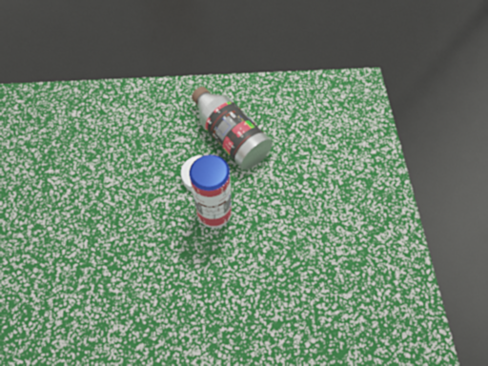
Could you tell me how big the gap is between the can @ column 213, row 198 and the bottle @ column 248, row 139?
about 5 centimeters

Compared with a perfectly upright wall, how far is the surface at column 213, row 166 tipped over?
about 90 deg

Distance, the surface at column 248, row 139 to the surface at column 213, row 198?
about 13 centimeters

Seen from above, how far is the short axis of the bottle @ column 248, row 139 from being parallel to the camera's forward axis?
about 51 deg

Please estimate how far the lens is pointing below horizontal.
about 62 deg

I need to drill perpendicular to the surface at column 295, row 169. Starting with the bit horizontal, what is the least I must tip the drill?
about 90 deg

